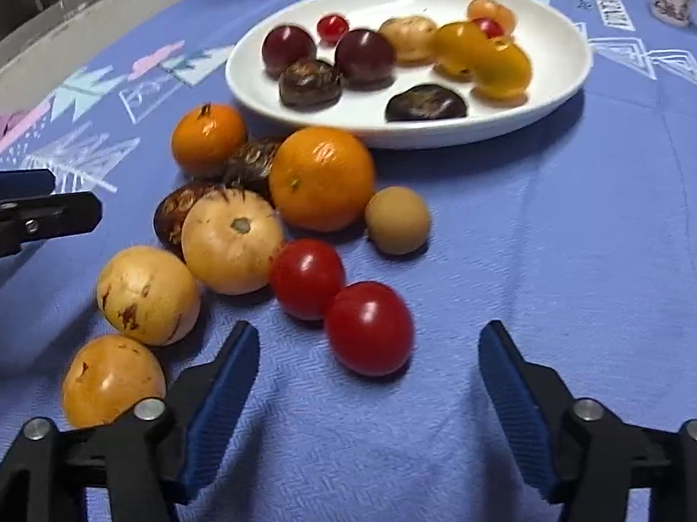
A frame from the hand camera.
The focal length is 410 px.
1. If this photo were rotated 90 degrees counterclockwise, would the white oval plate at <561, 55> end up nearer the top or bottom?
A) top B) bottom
A)
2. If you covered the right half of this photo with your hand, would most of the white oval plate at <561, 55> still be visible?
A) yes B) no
B)
